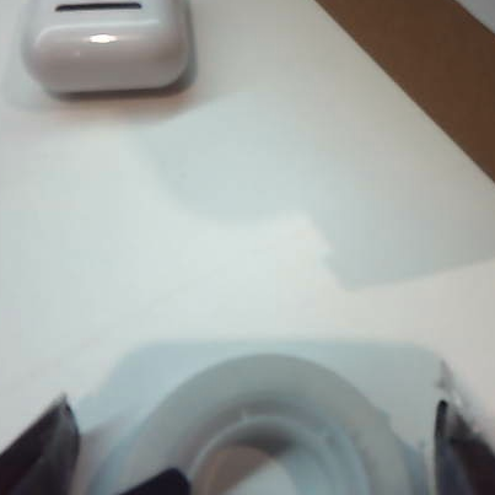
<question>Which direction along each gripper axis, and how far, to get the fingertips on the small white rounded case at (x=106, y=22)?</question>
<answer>4.2 cm left / 5.0 cm up / 8.2 cm forward</answer>
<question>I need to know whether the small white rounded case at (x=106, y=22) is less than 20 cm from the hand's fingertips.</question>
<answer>yes</answer>
